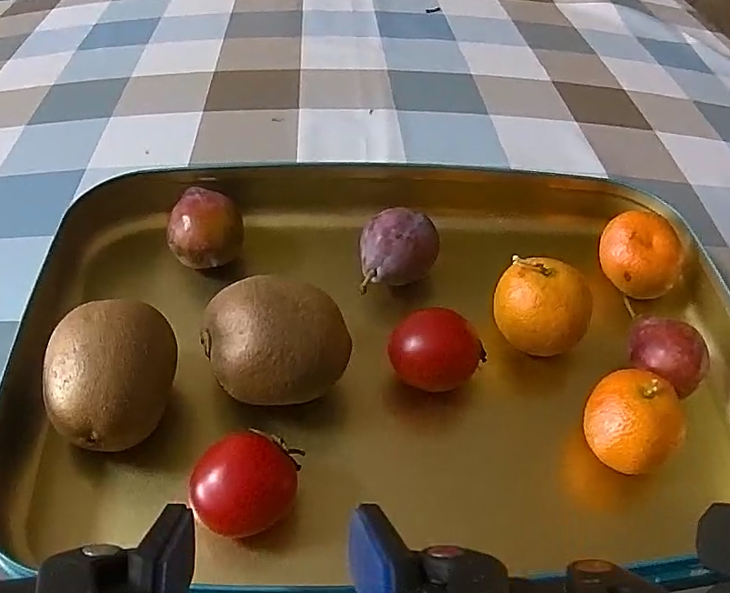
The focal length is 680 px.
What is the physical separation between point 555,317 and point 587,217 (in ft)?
0.343

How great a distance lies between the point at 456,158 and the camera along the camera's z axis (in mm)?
405

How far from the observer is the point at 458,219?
35.0 cm

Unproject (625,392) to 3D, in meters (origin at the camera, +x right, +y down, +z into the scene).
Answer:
(0.100, 0.034, 0.243)

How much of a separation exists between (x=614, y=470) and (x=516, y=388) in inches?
2.14

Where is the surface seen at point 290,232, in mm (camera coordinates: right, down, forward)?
(-37, -32, 340)

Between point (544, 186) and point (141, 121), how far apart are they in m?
0.262

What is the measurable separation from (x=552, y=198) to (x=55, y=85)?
0.373 meters

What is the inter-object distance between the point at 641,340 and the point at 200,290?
0.199m

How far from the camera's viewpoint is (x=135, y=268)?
315 millimetres

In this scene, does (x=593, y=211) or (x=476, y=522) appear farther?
(x=593, y=211)

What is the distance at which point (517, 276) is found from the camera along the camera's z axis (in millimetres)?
283

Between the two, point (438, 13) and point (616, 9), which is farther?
point (616, 9)

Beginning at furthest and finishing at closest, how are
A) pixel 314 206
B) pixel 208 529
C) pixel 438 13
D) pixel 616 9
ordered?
pixel 616 9 > pixel 438 13 > pixel 314 206 > pixel 208 529

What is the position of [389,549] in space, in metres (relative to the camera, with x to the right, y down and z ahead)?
(0.005, 0.044, 0.114)

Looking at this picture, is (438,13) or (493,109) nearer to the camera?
(493,109)

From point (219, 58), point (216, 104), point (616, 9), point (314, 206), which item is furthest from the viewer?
point (616, 9)

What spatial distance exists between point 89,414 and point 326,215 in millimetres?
167

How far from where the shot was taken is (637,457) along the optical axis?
0.773 feet

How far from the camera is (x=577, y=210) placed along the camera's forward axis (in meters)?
0.351

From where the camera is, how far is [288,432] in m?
0.258

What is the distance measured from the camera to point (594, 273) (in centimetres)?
33.5

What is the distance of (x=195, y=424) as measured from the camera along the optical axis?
0.258 meters
